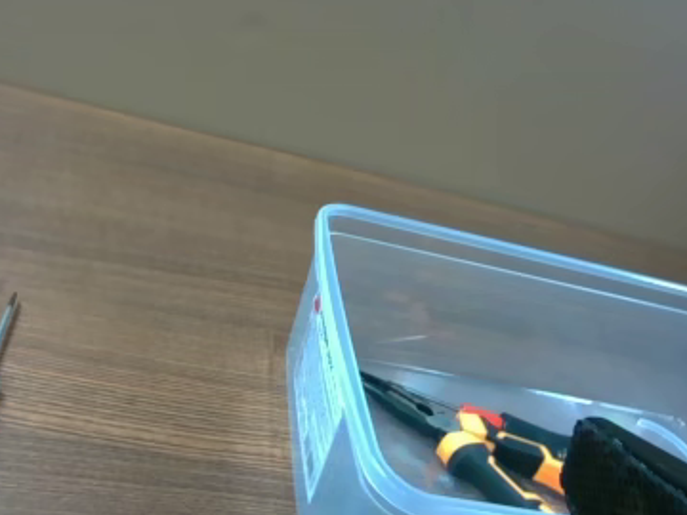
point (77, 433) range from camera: 27.6 centimeters
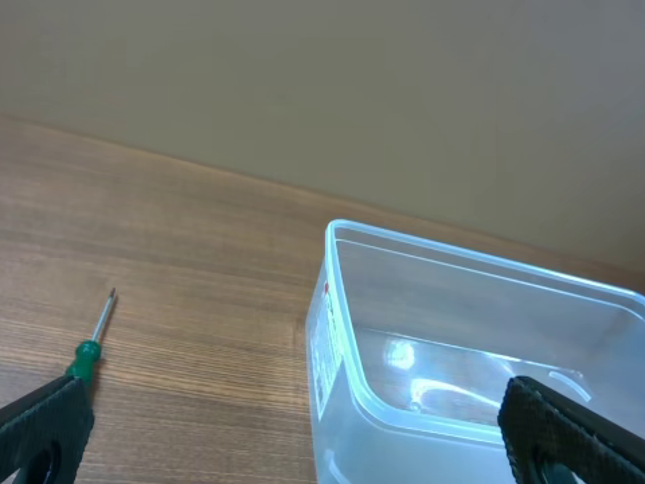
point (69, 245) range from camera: 36.6 centimeters
